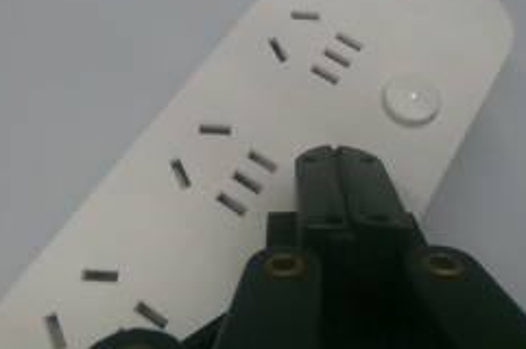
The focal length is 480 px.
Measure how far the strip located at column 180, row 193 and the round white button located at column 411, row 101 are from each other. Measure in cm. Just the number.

6.1

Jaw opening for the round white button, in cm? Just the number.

1.4

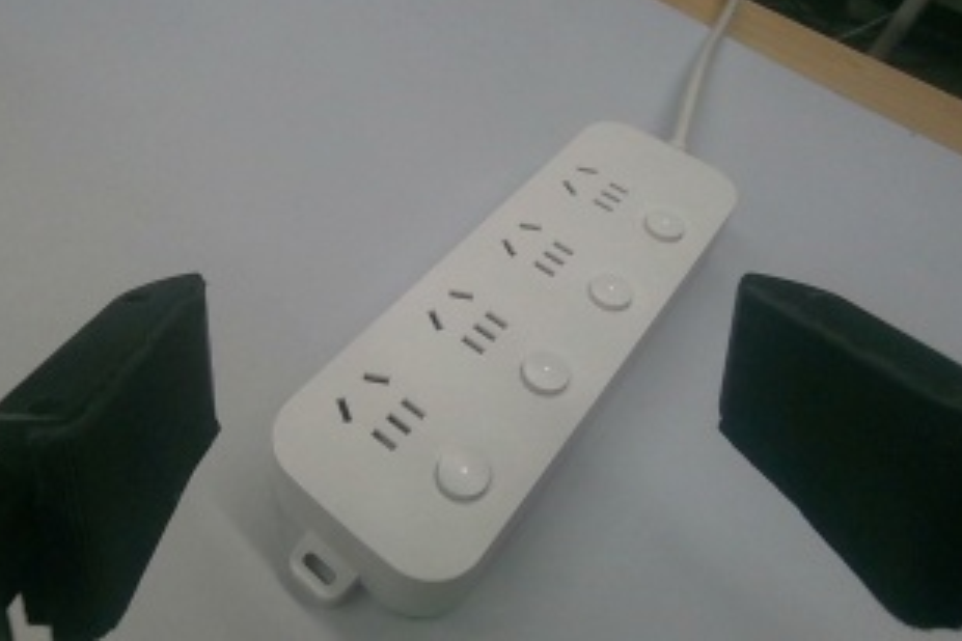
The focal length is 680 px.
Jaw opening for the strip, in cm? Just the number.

6.5

